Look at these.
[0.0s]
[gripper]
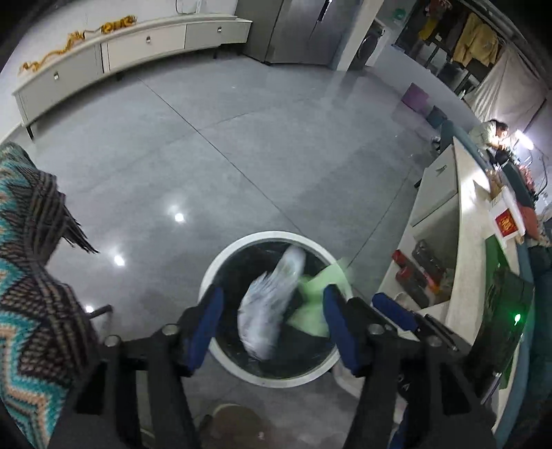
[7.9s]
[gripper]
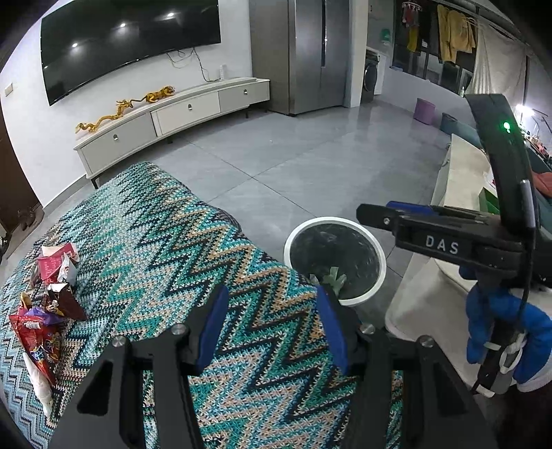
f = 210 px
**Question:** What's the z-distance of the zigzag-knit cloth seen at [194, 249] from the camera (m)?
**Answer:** The distance between the camera and the zigzag-knit cloth seen at [194, 249] comes out to 0.226 meters.

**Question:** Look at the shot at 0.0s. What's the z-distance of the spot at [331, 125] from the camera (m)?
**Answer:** From the look of it, the spot at [331, 125] is 1.085 meters from the camera.

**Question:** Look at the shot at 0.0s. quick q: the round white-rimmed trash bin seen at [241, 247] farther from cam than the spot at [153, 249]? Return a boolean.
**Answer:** false

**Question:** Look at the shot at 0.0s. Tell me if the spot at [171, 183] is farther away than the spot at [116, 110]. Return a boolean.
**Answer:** false

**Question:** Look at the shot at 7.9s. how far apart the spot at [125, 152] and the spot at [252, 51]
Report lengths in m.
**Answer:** The estimated distance from the spot at [252, 51] to the spot at [125, 152] is 1.612 meters.

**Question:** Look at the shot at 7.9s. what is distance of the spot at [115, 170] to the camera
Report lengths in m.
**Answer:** From the lens, the spot at [115, 170] is about 1.335 meters away.

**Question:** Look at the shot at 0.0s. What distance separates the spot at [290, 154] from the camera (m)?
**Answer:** From the lens, the spot at [290, 154] is about 0.855 meters away.

